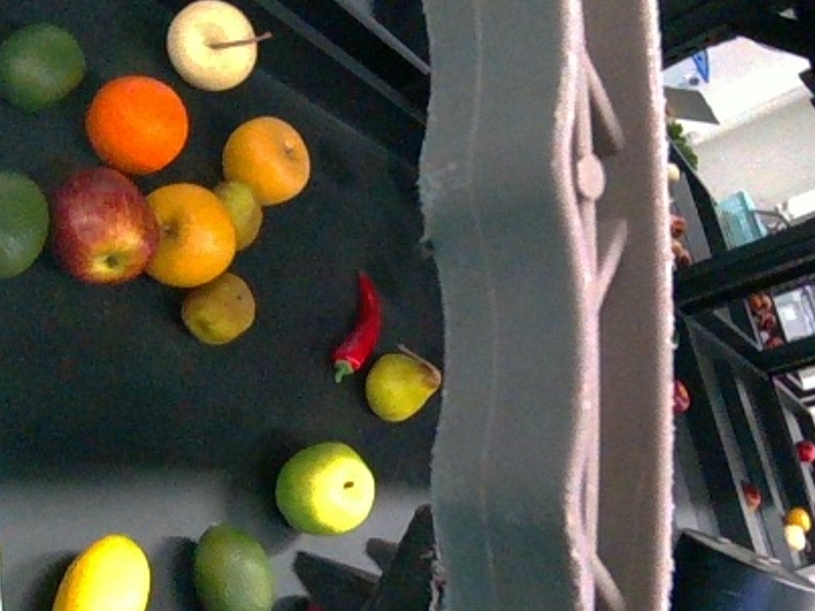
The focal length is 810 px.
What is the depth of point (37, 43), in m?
0.576
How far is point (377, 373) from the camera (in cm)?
84.6
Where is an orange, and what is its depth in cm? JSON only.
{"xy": [138, 122], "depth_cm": 62.1}
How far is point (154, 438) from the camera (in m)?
0.607
